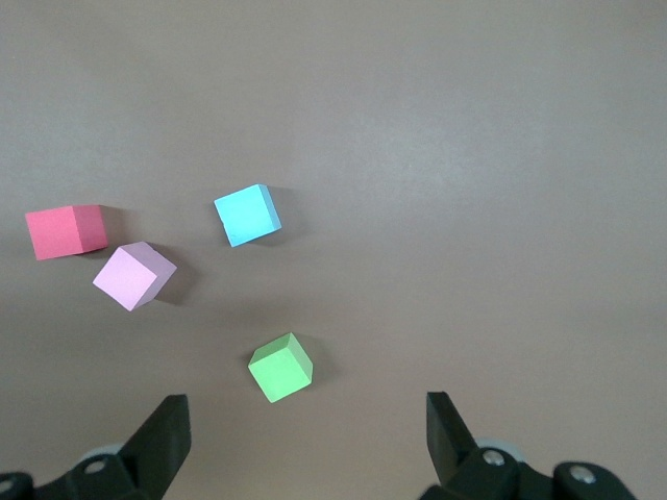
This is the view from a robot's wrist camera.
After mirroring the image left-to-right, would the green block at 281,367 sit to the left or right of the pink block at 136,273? left
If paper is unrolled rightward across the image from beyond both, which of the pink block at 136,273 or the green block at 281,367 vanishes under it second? the green block
